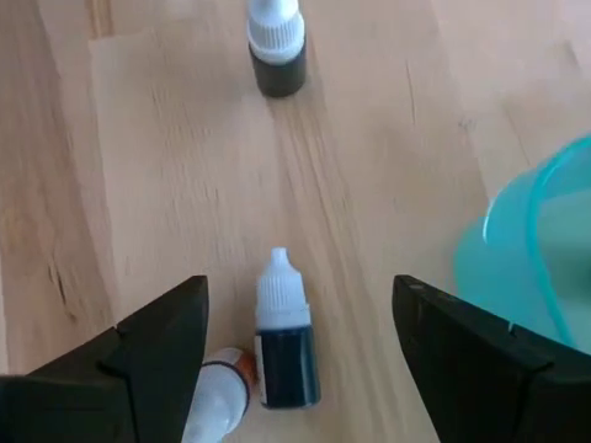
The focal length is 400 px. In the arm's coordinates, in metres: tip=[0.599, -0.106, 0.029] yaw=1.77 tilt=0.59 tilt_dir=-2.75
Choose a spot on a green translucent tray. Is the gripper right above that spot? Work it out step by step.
Green translucent tray: pixel (557, 234)
Where the gripper would land: (304, 292)
Gap right in the picture ≈ 0.082 m
Gap up in the picture ≈ 0.019 m
Picture right, in the arm's axes = (cos(yaw), sin(yaw)) = (cos(1.77), sin(1.77)) = (-0.198, 0.980)
Picture up, in the arm's axes = (-sin(yaw), cos(yaw)) = (-0.980, -0.198)
Move = gap right × picture right + gap up × picture up = 0.082 × (-0.198, 0.980) + 0.019 × (-0.980, -0.198) = (-0.035, 0.077) m
Target = tip + move = (0.599, -0.106) + (-0.035, 0.077) = (0.564, -0.029) m
Length of the move = √((-0.035)² + 0.077²) = 0.085 m
Lined up (within 0.02 m)? 0.085 ≥ 0.02, so no
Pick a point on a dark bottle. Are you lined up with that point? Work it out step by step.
Dark bottle: pixel (286, 341)
Where the gripper would land: (304, 292)
Gap right in the picture ≈ -0.006 m
Gap up in the picture ≈ -0.014 m
Picture right, in the arm's axes = (cos(yaw), sin(yaw)) = (cos(1.77), sin(1.77)) = (-0.198, 0.980)
Picture up, in the arm's axes = (-sin(yaw), cos(yaw)) = (-0.980, -0.198)
Move = gap right × picture right + gap up × picture up = -0.006 × (-0.198, 0.980) + (-0.014) × (-0.980, -0.198) = (0.015, -0.003) m
Target = tip + move = (0.599, -0.106) + (0.015, -0.003) = (0.614, -0.109) m
Length of the move = √(0.015² + (-0.003)²) = 0.015 m
Lined up (within 0.02 m)? 0.015 < 0.02, so yes
